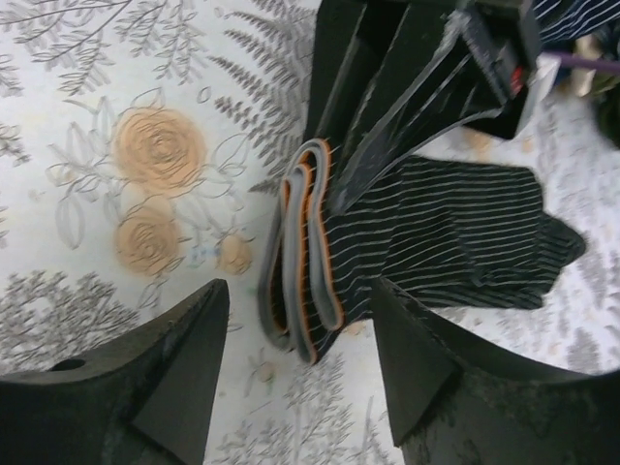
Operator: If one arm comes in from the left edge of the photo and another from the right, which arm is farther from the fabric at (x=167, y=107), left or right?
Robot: Right
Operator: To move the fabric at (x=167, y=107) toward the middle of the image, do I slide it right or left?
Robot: Right
